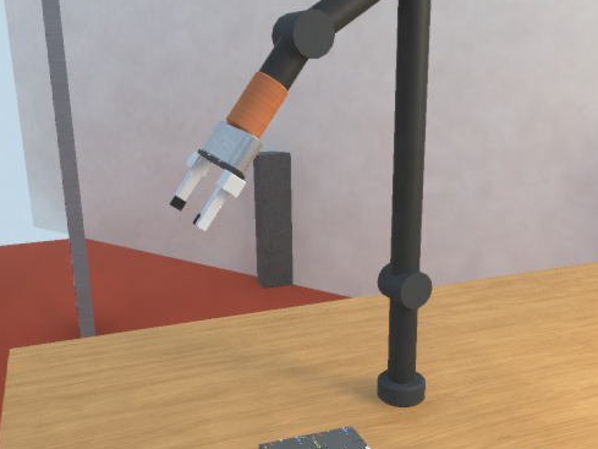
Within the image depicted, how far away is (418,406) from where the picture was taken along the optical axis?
103.8 cm

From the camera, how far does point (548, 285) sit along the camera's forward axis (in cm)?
158.8

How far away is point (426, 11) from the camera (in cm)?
91.1

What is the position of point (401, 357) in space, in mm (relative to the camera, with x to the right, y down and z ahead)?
(162, 210, 1029)

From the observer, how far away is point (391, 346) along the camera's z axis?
103.5 cm

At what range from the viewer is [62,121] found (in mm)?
2742

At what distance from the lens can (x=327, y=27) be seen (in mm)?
823

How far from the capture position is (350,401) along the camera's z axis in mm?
1055

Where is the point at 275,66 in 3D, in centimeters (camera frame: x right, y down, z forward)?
(-2.9, -19.7, 82.2)

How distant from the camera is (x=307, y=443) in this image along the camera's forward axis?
0.82 meters

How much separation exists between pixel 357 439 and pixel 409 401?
223 millimetres

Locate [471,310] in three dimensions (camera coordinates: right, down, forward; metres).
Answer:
(0.378, 0.188, 1.440)

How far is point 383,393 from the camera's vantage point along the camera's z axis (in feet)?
3.43
